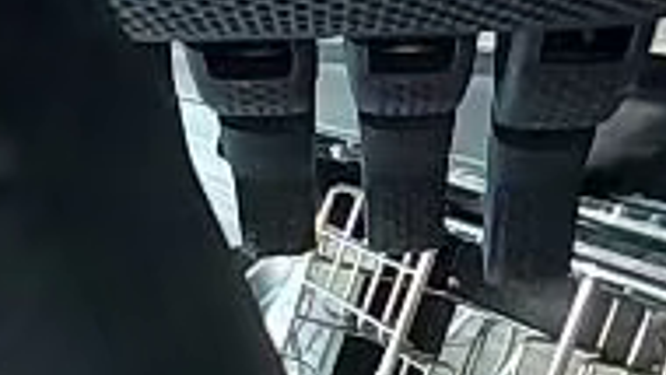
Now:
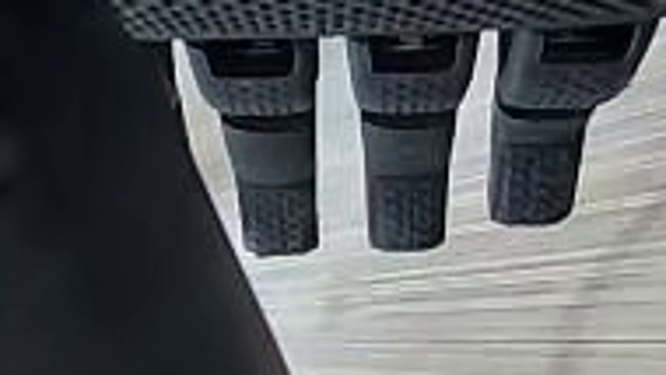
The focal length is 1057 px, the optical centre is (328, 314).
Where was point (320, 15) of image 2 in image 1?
on the gripper
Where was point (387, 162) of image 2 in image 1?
on the gripper
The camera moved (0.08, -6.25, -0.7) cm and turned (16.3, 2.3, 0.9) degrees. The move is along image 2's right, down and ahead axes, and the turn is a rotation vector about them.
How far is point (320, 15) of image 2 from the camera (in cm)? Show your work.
In image 1: it moves with the camera, so can't triangulate
Depth: about 8.6 cm
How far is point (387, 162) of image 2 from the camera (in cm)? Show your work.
In image 1: it moves with the camera, so can't triangulate
Depth: about 15.8 cm
